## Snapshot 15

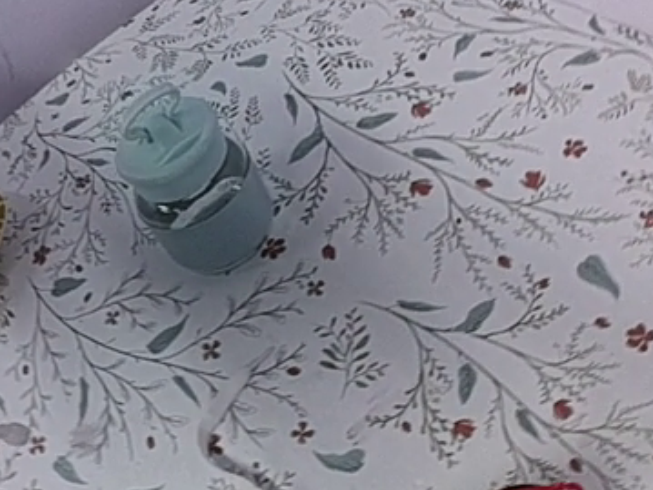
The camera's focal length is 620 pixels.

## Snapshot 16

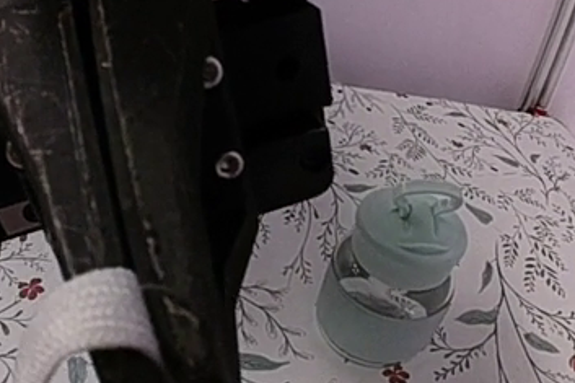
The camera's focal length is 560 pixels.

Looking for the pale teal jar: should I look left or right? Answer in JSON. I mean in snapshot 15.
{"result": "left"}
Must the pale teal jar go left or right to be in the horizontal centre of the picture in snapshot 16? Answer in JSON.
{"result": "left"}
